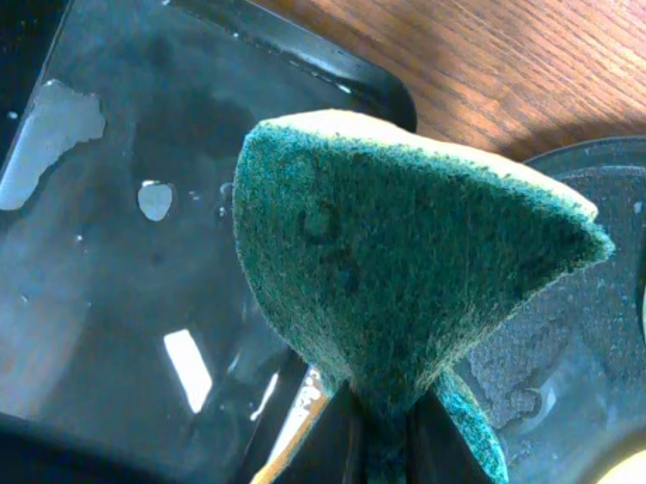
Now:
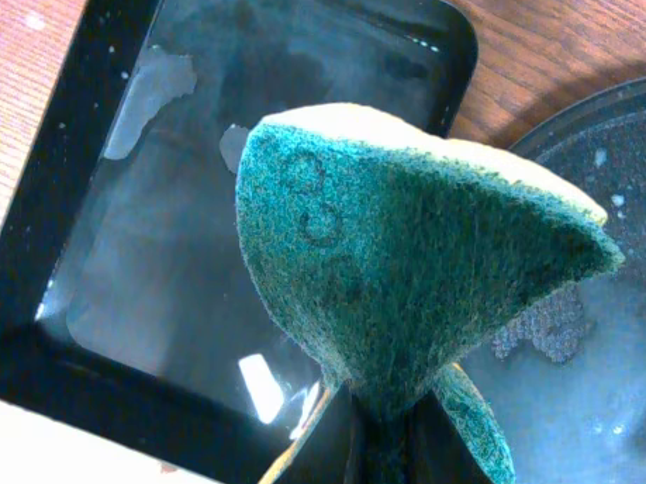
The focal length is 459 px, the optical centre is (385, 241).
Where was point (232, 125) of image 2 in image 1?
[148, 181]
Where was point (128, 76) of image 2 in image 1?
[19, 116]
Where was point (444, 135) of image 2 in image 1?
hidden
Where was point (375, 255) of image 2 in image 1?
moved
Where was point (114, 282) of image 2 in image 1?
[10, 345]
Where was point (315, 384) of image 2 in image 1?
hidden
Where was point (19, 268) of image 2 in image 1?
out of view
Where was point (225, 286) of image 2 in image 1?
[142, 347]
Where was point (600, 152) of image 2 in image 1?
hidden
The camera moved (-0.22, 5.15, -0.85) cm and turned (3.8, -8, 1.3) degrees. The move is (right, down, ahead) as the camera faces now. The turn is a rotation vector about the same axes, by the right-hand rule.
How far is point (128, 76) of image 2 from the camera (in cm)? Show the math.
Match in image 1: (19, 116)
Lens distortion: small
With the camera's turn undone = (19, 116) rotated by (-3.8, 8, -1.3) degrees = (116, 165)
Shift in y = 165 - 76 = 89 px
Pixels from centre = 165 - 241 = -76 px
Depth = (focal length × move down - pixels from centre × move ahead) / shift = (459 × 5.15 - (-76) × (-0.85)) / 89 = (2363.85 - 64.6) / 89 = 2299.25 / 89 = 25.8 cm
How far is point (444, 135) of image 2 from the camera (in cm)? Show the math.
Match in image 1: hidden, so can't triangulate
Depth by eye ≈ 24.4 cm
